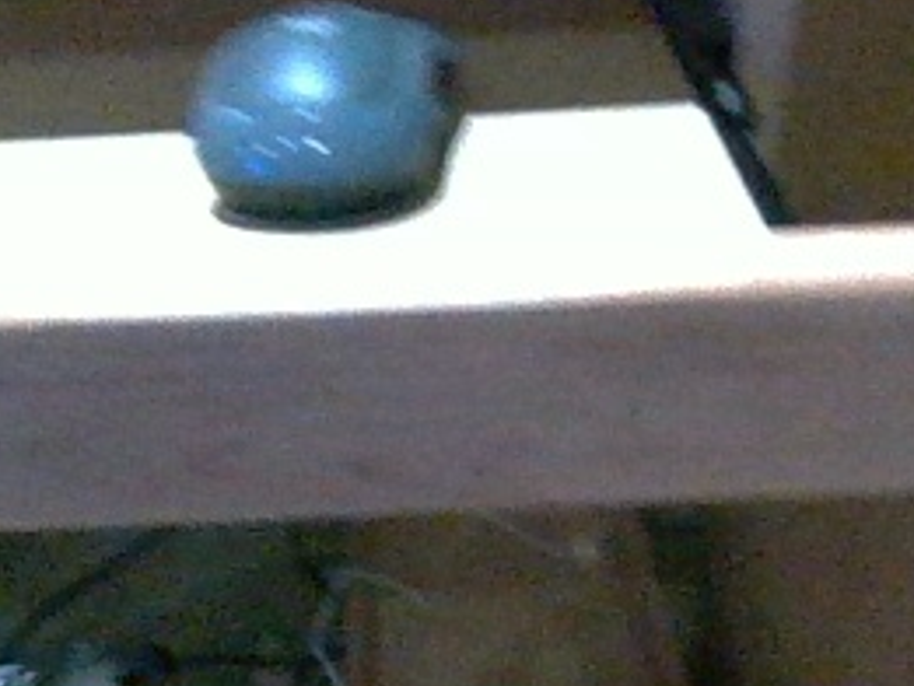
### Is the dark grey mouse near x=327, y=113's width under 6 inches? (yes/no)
Yes.

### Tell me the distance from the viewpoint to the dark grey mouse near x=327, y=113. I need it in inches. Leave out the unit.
11.7

